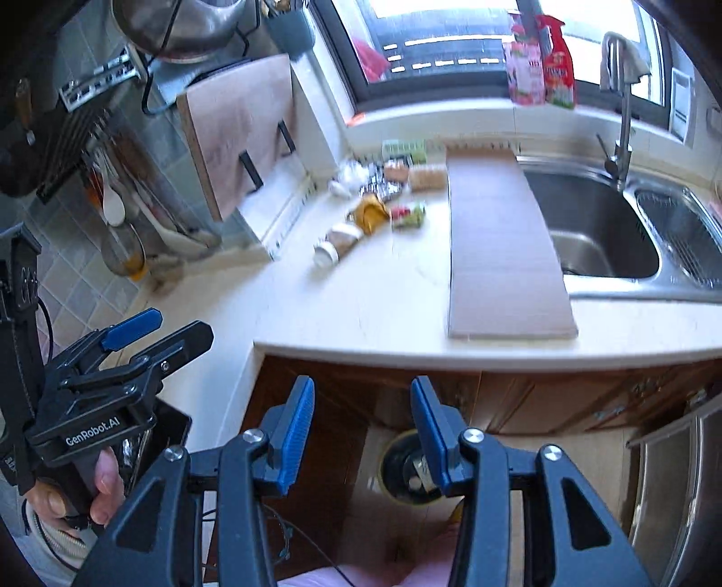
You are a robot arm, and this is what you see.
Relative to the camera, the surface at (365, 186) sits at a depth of 51.7 centimeters.
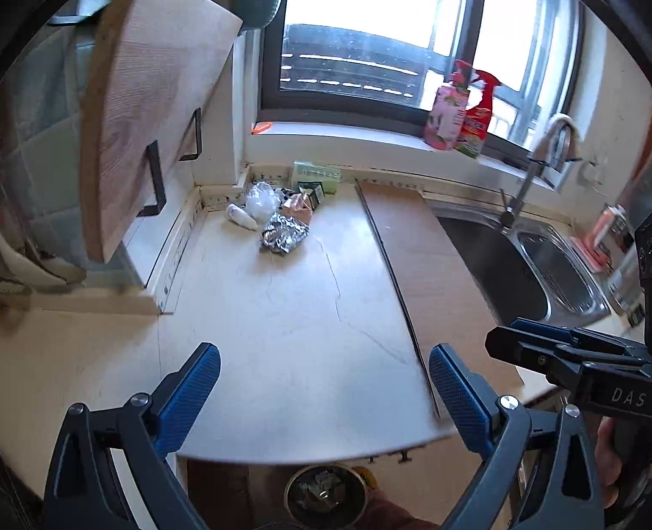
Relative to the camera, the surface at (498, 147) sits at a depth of 69.6 centimeters.
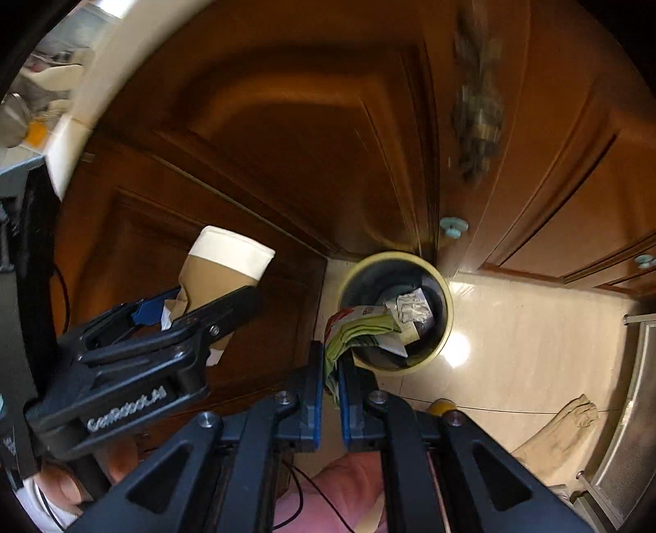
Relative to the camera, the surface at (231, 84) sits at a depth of 12.1 centimeters.
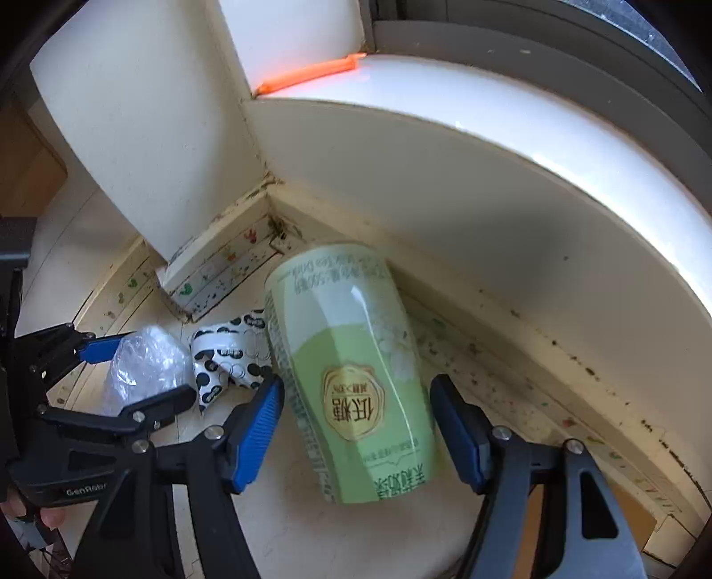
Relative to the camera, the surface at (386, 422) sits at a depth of 8.2 centimeters.
